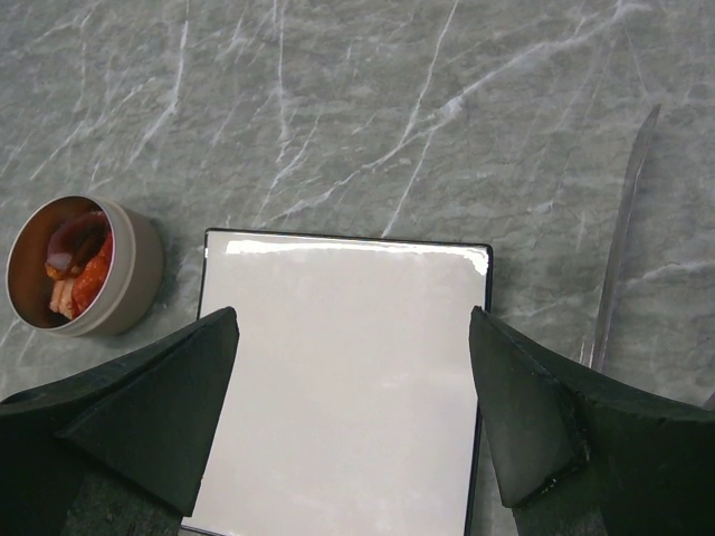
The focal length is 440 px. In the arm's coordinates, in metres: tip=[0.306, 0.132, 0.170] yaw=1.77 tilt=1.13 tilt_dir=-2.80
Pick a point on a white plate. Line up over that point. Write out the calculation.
White plate: pixel (343, 438)
Going straight down, the gripper lands at: (427, 345)
Gap right in the image: about -0.057 m
Gap up in the image: about -0.060 m
Image right, in the arm's axes = (cos(yaw), sin(yaw)) = (cos(1.77), sin(1.77)) = (-0.198, 0.980)
Image up, in the arm's axes = (-sin(yaw), cos(yaw)) = (-0.980, -0.198)
Move = gap right * image right + gap up * image up = -0.057 * (-0.198, 0.980) + (-0.060) * (-0.980, -0.198) = (0.070, -0.044) m
Goal = tip + move = (0.306, 0.132) + (0.070, -0.044) = (0.376, 0.088) m
Length of the move = sqrt(0.070^2 + (-0.044)^2) = 0.083 m
Lined up before moving (within 0.02 m)? 0.083 >= 0.02, so no
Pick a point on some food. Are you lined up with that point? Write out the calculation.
Food: pixel (80, 246)
Going straight down, the gripper lands at: (427, 345)
Gap right in the image: about -0.260 m
Gap up in the image: about 0.076 m
Image right, in the arm's axes = (cos(yaw), sin(yaw)) = (cos(1.77), sin(1.77)) = (-0.198, 0.980)
Image up, in the arm's axes = (-sin(yaw), cos(yaw)) = (-0.980, -0.198)
Move = gap right * image right + gap up * image up = -0.260 * (-0.198, 0.980) + 0.076 * (-0.980, -0.198) = (-0.023, -0.270) m
Goal = tip + move = (0.306, 0.132) + (-0.023, -0.270) = (0.283, -0.138) m
Length of the move = sqrt((-0.023)^2 + (-0.270)^2) = 0.271 m
Lined up (within 0.02 m)? 0.271 >= 0.02, so no
